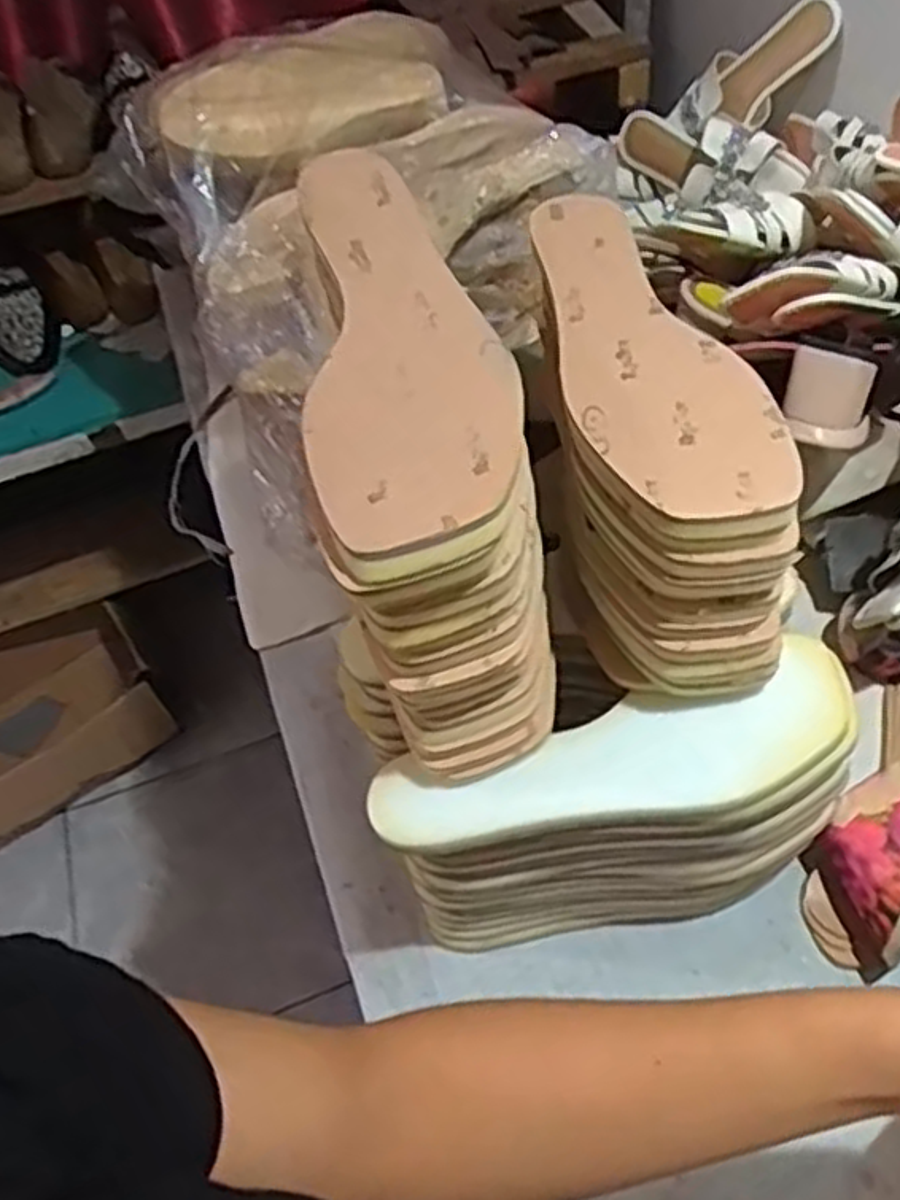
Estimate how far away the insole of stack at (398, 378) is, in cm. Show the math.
Opposite edges: (367, 150), (375, 557)
Physical span ≈ 17.2 cm
Span in pixels = √((375 - 367)² + (557 - 150)²) = 407 px
Focal length ≈ 1010 px
Distance = focal length · physical span / span in pixels = 1010 · 17.2 / 407 = 42.7 cm
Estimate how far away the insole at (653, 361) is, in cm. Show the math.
Opposite edges: (537, 208), (791, 514)
Physical span ≈ 18.8 cm
Span in pixels = √((791 - 537)² + (514 - 208)²) = 398 px
Distance = focal length · physical span / span in pixels = 1010 · 18.8 / 398 = 47.7 cm
